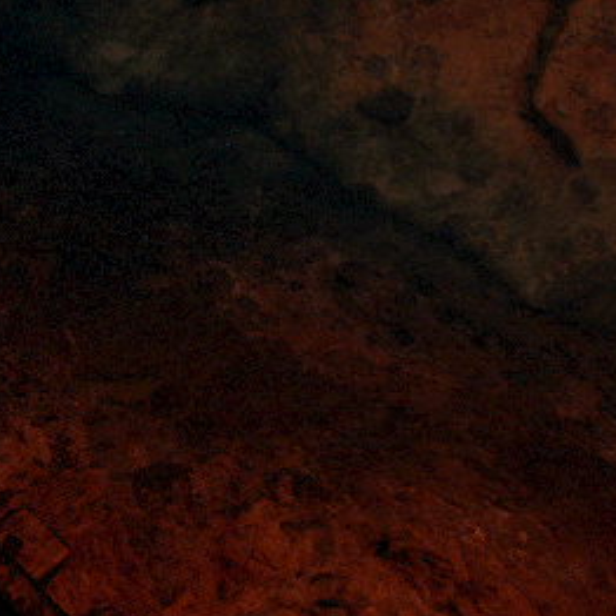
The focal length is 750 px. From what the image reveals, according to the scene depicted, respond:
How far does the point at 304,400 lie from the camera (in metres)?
3.11

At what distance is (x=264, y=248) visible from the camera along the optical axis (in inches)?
148

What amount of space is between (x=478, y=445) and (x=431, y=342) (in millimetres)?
691

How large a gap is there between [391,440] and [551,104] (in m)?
1.85

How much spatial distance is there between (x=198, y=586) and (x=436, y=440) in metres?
1.09

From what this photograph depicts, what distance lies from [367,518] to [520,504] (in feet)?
1.84

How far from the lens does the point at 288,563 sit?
2.37m

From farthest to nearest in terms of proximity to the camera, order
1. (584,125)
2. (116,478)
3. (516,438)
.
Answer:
1. (584,125)
2. (516,438)
3. (116,478)

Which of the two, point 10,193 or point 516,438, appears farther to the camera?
point 10,193

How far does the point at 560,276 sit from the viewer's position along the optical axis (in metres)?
3.90

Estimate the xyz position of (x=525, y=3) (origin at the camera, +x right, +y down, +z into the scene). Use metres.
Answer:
(0.93, -1.37, 3.66)

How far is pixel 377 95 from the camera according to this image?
406 centimetres

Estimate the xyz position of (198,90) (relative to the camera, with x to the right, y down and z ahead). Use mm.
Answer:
(-684, -1311, 4485)

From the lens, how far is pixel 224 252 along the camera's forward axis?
3654 mm

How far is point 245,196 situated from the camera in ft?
13.3

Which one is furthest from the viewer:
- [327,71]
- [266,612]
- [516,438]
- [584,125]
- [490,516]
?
[327,71]

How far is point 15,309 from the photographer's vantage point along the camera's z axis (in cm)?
292

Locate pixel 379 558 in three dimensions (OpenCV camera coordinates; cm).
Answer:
(19, 77, 241)

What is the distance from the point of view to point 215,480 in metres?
2.59

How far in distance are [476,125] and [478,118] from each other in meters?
0.04

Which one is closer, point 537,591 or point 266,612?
point 266,612

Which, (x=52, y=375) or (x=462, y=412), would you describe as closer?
(x=52, y=375)

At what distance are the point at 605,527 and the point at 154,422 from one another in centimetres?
157
